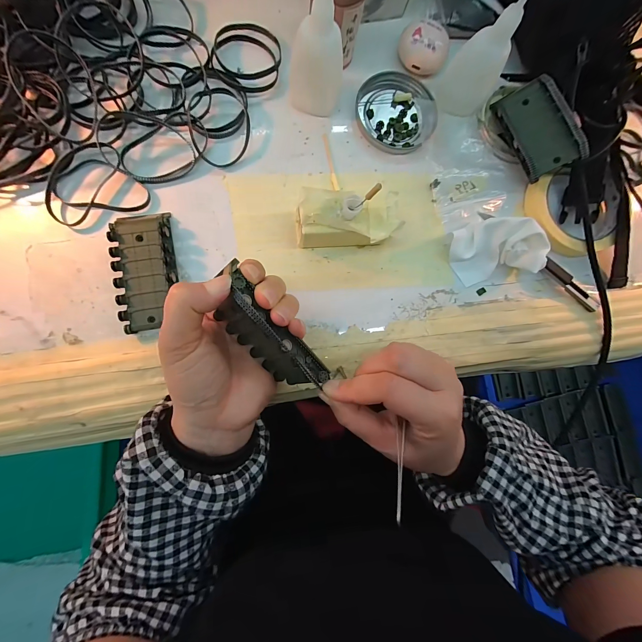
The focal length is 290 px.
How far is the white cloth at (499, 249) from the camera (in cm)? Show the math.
Edges: (449, 259), (548, 238)
Real size ≈ 9.2 cm
Apparent size = √((548 - 449)² + (259 - 238)²) = 101 px
Distance from the camera = focal length · real size / apparent size = 290 · 9.2 / 101 = 26.4 cm
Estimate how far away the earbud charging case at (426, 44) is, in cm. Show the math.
Edges: (423, 19), (423, 77)
Real size ≈ 5.6 cm
Apparent size = 77 - 19 = 58 px
Distance from the camera = focal length · real size / apparent size = 290 · 5.6 / 58 = 28.0 cm
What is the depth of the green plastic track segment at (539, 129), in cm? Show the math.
Edges: (517, 89), (562, 168)
Real size ≈ 8.4 cm
Apparent size = √((562 - 517)² + (168 - 89)²) = 91 px
Distance from the camera = focal length · real size / apparent size = 290 · 8.4 / 91 = 26.8 cm
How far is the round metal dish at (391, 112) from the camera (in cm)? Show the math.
Edges: (395, 70), (395, 153)
Real size ≈ 8.1 cm
Apparent size = 153 - 70 = 83 px
Distance from the camera = focal length · real size / apparent size = 290 · 8.1 / 83 = 28.3 cm
